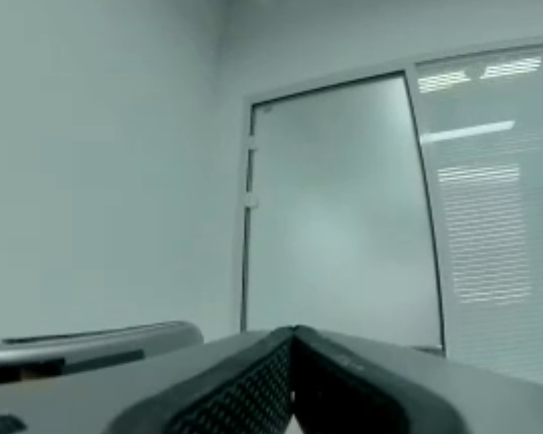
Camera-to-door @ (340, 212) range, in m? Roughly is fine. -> It's about 1.4 m away.
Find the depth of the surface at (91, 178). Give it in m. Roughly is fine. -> Somewhere near 1.1 m.
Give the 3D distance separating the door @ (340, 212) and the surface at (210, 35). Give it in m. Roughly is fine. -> My estimate is 1.5 m.
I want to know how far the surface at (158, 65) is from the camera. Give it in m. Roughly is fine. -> It's 1.5 m away.
